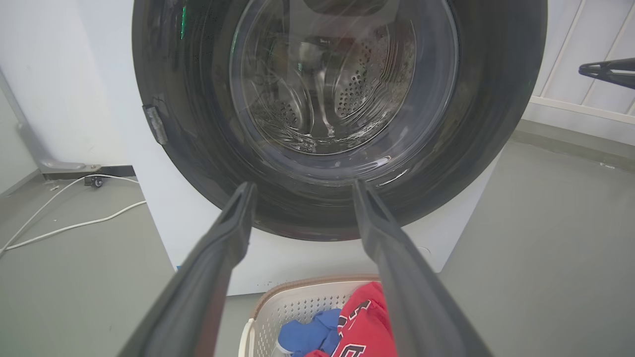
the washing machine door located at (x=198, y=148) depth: 31.9 centimeters.
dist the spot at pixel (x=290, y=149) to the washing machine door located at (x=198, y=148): 14.0 centimeters.
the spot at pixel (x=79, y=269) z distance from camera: 62.5 centimeters.
